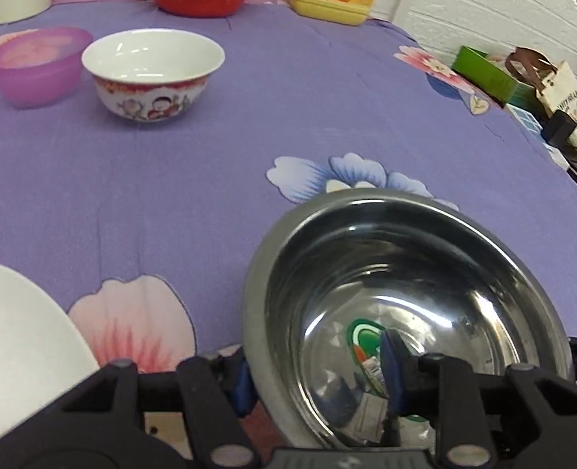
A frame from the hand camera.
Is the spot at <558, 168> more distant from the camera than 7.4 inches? yes
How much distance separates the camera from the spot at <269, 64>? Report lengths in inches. about 16.5 inches
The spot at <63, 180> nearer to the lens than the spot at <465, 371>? no
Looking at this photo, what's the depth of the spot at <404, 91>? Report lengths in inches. about 17.7 inches
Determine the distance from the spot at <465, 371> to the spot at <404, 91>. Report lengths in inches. about 16.8 inches
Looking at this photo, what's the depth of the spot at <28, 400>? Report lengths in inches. about 5.2 inches
